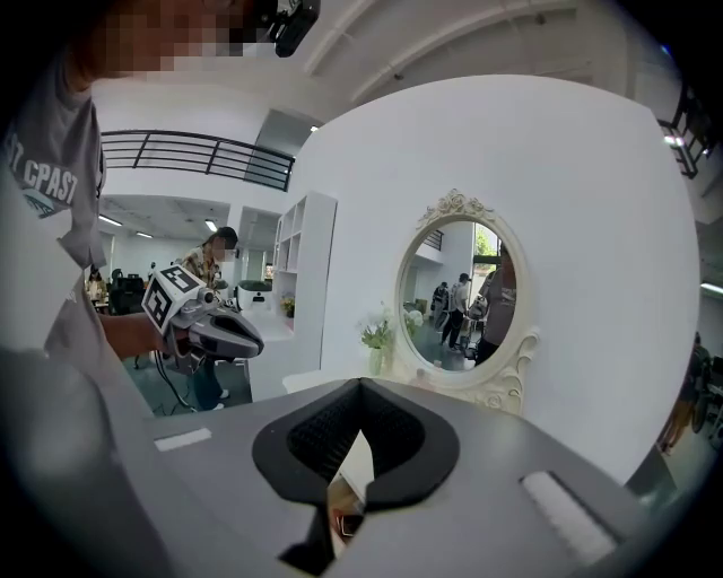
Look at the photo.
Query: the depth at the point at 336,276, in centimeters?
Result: 126.2 cm
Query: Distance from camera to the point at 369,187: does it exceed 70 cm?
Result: yes
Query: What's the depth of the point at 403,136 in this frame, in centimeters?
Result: 75.4 cm
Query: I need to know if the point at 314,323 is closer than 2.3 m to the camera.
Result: yes
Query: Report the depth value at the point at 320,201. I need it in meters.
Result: 1.252 m
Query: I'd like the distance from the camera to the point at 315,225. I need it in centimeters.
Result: 125.9 cm
